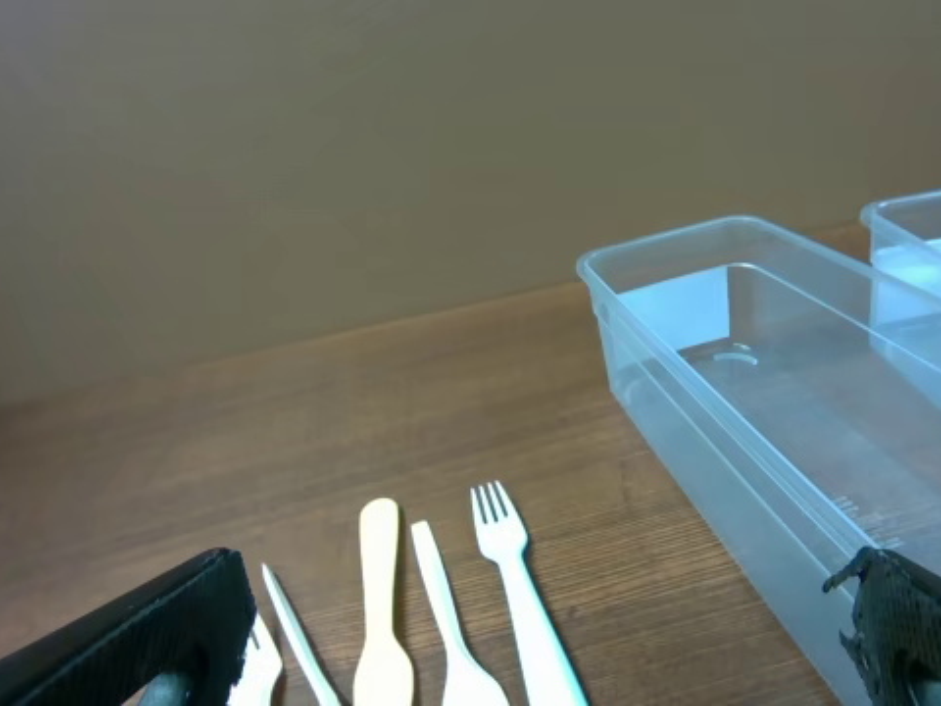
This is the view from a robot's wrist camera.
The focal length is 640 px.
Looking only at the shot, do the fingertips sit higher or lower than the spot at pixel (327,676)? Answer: higher
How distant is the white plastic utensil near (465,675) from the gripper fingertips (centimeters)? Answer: 21.6
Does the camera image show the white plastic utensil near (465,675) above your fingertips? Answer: no
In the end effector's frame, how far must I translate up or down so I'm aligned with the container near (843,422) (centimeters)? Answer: down 13.5
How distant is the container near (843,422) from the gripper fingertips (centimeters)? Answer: 34.2
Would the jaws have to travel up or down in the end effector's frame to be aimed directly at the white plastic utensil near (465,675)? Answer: down
